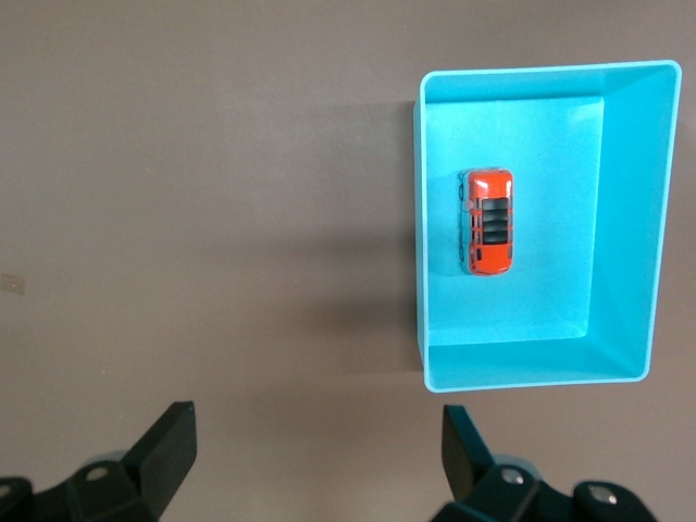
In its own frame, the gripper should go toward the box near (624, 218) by 31.4 cm right and 7.4 cm up.
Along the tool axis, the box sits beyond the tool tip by 30.1 cm.
